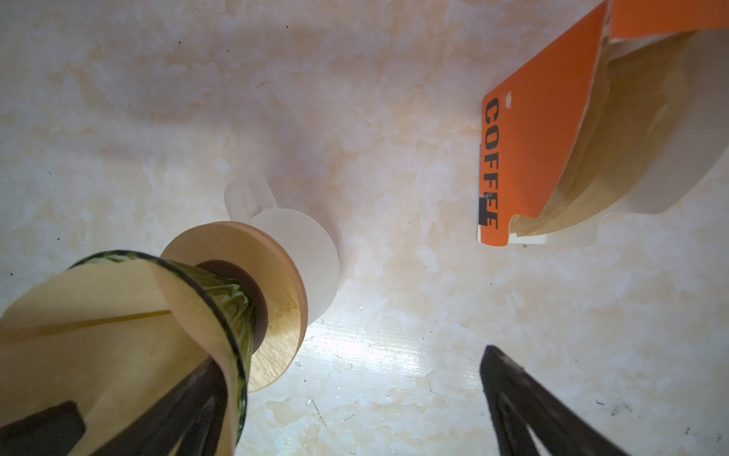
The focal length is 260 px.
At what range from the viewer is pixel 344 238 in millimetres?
237

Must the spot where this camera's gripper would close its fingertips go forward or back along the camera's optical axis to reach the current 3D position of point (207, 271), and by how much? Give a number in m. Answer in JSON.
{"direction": "forward", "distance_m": 0.041}

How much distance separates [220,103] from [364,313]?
0.23 metres

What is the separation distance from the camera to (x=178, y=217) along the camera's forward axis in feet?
0.86

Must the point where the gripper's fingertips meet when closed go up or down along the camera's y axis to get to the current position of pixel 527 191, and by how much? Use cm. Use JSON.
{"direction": "up", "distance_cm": 6.4}

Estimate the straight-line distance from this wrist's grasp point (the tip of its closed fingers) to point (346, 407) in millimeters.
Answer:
206

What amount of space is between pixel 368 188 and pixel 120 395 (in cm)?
19.0

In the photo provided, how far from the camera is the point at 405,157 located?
0.724ft

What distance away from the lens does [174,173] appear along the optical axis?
0.844 ft

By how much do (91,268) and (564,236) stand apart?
11.34 inches

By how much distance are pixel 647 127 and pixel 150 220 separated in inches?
14.85

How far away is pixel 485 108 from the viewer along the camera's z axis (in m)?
0.20

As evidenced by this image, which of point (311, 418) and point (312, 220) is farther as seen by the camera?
point (311, 418)

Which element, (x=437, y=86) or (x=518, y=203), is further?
(x=437, y=86)

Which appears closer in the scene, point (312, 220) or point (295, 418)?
point (312, 220)

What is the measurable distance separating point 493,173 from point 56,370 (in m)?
0.25

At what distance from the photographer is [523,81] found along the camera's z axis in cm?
14.8

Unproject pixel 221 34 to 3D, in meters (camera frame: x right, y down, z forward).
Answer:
(-0.121, -0.156, 0.234)

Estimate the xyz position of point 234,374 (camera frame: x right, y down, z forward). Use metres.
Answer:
(-0.042, 0.052, 0.089)

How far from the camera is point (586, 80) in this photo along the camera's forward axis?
0.10 m

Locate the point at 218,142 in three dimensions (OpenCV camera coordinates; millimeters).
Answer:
(-130, -66, 246)

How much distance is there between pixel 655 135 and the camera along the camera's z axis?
113 millimetres

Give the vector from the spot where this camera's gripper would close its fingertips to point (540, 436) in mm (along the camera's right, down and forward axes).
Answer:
(49, 2, -29)

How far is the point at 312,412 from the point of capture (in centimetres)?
26.3

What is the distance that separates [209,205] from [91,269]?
6.97 inches

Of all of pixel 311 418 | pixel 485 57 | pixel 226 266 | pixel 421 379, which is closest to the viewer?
pixel 226 266

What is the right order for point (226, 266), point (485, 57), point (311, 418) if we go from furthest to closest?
1. point (311, 418)
2. point (485, 57)
3. point (226, 266)
